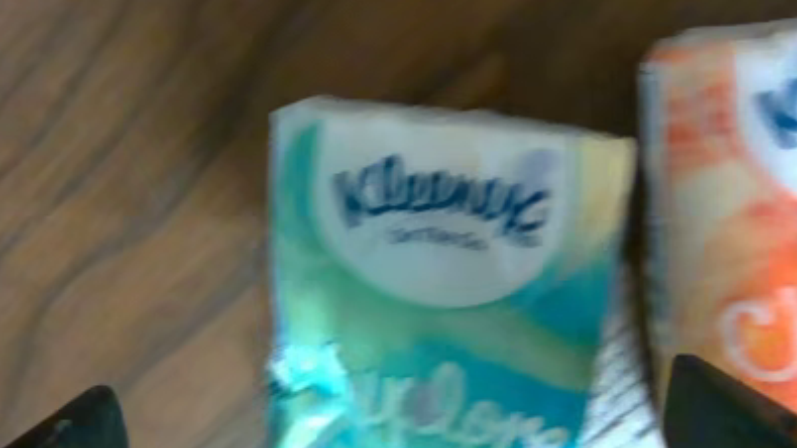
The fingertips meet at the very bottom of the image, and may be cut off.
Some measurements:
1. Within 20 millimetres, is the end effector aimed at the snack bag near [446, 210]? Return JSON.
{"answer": false}
